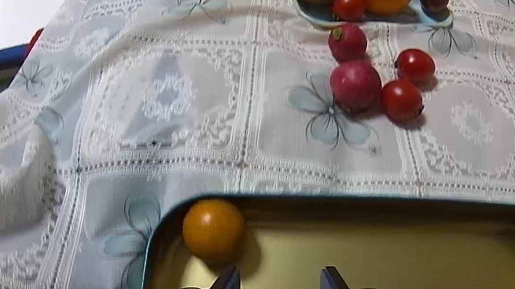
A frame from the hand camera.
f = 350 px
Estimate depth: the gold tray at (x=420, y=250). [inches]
9.4 in
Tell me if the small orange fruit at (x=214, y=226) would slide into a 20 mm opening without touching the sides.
no
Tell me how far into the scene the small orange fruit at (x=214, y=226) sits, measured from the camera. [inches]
7.7 in
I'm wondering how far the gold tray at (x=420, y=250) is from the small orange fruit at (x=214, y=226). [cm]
14.5 cm
